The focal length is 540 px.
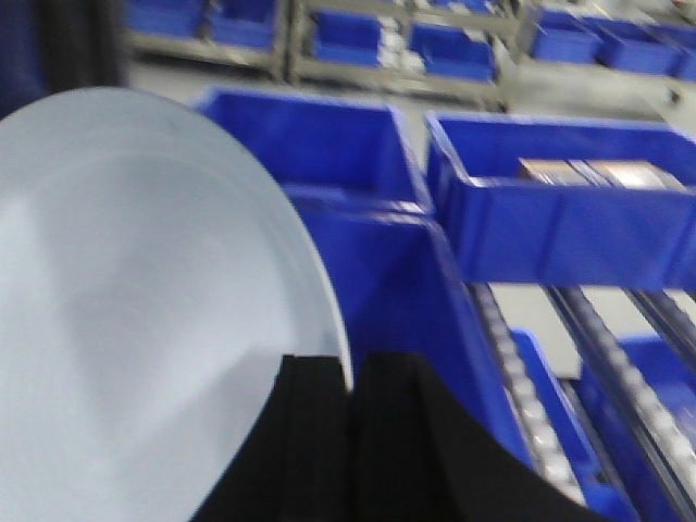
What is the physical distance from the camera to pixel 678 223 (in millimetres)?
760

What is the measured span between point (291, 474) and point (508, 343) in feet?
2.162

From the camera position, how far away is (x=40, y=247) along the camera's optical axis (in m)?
0.166

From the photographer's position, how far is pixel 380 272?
0.606 meters

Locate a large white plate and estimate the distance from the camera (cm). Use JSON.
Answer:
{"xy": [143, 306], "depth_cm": 16.5}

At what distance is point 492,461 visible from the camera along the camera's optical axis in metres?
0.075

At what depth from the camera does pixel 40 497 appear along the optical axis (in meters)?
0.169

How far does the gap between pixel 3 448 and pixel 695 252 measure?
87.0 centimetres

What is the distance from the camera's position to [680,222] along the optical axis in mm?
759

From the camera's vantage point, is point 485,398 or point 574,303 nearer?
point 485,398

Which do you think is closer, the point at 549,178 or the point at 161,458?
the point at 161,458

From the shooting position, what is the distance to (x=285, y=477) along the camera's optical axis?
77 mm

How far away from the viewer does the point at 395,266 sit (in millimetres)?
600

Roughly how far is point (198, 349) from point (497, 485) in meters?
0.114

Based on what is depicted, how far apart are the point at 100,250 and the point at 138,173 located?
2.6 centimetres

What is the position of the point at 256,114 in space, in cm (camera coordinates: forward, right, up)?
(91.4, -15.5, 21.8)

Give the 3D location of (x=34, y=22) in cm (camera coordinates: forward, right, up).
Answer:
(68.7, -39.7, 28.1)

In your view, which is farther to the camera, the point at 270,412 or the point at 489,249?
the point at 489,249
